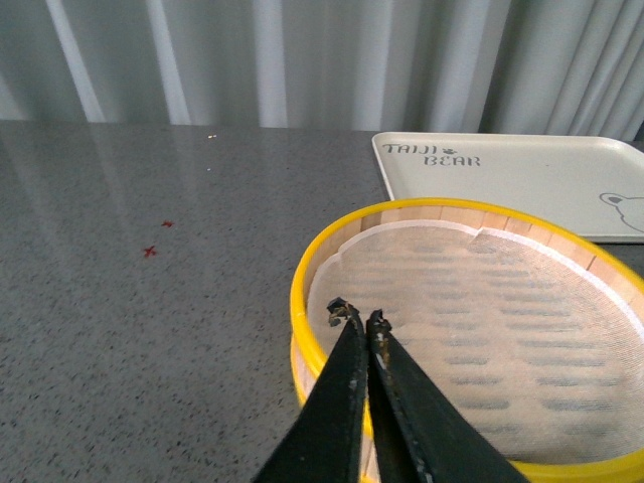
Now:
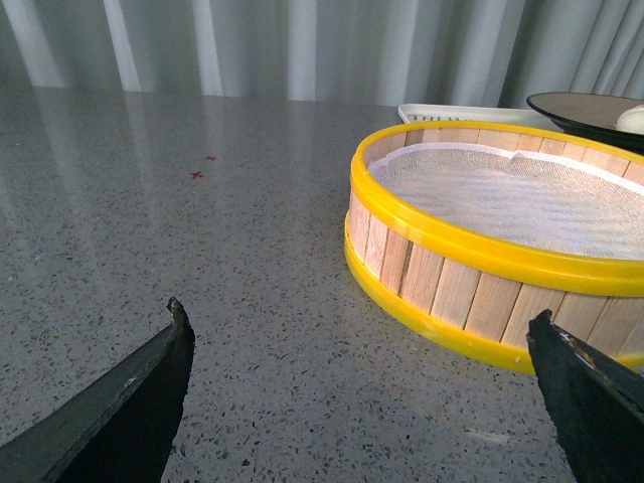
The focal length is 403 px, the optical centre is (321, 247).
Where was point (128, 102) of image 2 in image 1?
[90, 139]
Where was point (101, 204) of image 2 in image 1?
[43, 302]
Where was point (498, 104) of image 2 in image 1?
[479, 127]
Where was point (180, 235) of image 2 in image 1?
[122, 347]
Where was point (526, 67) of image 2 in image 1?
[508, 87]
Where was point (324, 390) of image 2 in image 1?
out of view
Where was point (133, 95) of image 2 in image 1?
[96, 128]
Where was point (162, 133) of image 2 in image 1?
[121, 186]
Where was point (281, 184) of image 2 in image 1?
[237, 261]
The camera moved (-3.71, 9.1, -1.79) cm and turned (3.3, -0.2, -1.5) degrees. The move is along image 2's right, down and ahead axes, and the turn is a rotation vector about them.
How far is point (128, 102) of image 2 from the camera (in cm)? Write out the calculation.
In image 1: (90, 139)
Lens distortion: small
With the camera's turn undone = (90, 139) rotated by (-3.3, 0.2, 1.5) degrees = (98, 158)
Disparity in y = 158 − 102 = 56 px
Pixels from centre = 158 − 247 = -89 px
Depth = (focal length × move down − pixels from centre × move ahead) ÷ disparity = (403 × 9.1 − (-89) × (-1.79)) ÷ 56 = (3667.3 − 159.31) ÷ 56 = 3507.99 ÷ 56 = 62.6 cm
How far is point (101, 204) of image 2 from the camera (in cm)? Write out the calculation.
In image 1: (43, 302)
Lens distortion: small
With the camera's turn undone = (43, 302) rotated by (-3.3, 0.2, 1.5) degrees = (41, 318)
Disparity in y = 318 − 204 = 114 px
Pixels from centre = 318 − 247 = 71 px
Depth = (focal length × move down − pixels from centre × move ahead) ÷ disparity = (403 × 9.1 − 71 × (-1.79)) ÷ 114 = (3667.3 − (-127.09)) ÷ 114 = 3794.39 ÷ 114 = 33.3 cm
